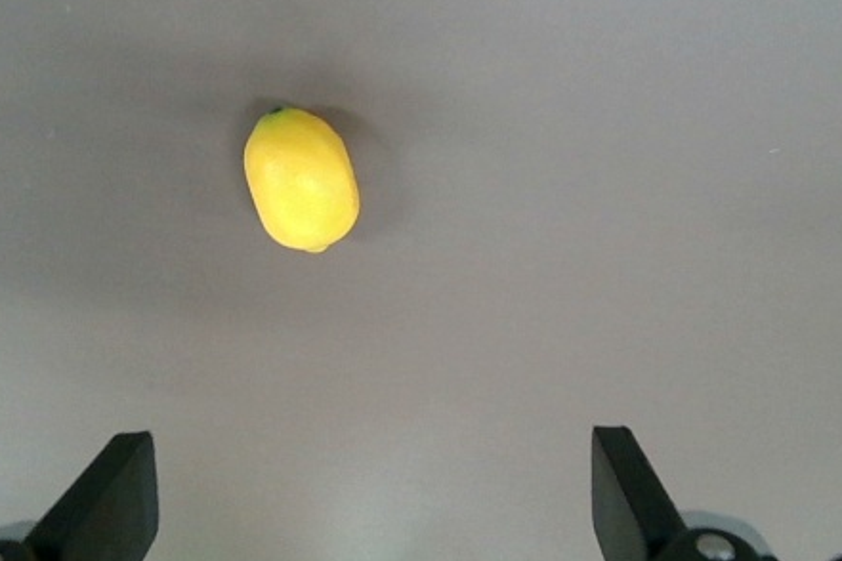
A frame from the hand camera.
The lemon at (296, 161), left of the hand or right of it?
=> left
What's the image-vertical offset of the lemon at (296, 161) from the gripper's line in the wrist camera?
=> up by 0.036 m
I want to know how far the lemon at (296, 161) is from the camera.
=> 0.421 m
